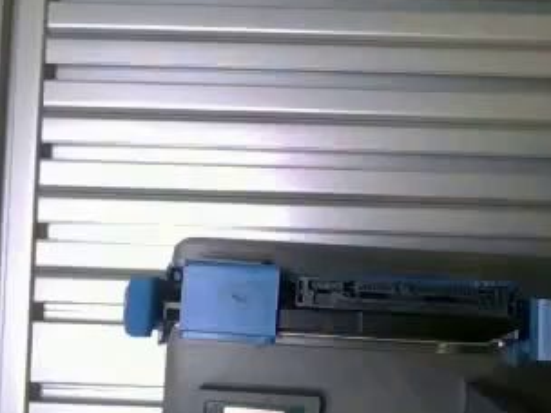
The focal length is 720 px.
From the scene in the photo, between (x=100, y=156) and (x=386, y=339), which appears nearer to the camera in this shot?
(x=386, y=339)

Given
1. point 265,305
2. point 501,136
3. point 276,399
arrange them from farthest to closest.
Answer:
point 501,136, point 276,399, point 265,305

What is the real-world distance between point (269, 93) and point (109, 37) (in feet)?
0.281

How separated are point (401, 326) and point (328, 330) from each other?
0.063ft

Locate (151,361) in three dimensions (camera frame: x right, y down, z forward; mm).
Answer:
(-60, 75, 347)

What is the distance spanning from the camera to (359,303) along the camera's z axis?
0.624 feet

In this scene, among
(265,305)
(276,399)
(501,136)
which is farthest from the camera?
(501,136)

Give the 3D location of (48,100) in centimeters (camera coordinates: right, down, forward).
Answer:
(-11.3, -5.3, 36.1)

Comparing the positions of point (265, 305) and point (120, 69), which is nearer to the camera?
point (265, 305)

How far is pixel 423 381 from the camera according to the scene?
32.8 centimetres

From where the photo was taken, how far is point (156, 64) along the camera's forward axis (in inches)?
14.14

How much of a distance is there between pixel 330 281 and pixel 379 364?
0.494 feet

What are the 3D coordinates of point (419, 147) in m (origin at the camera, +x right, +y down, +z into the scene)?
(0.070, -0.028, 0.346)

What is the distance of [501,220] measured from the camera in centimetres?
34.1

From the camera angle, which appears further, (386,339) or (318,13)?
(318,13)

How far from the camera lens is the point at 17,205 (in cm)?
35.8

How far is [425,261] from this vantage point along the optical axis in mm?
342

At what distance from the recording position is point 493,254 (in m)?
0.340

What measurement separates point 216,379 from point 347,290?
160mm

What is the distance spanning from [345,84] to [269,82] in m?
0.037

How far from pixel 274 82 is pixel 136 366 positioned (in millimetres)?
155

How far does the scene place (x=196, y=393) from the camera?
0.333 meters

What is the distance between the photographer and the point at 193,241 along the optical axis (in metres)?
0.343
